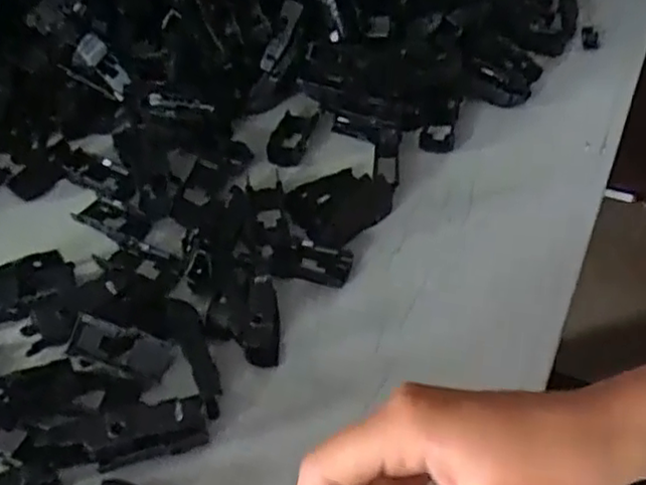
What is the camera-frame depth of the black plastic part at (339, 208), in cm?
43.6
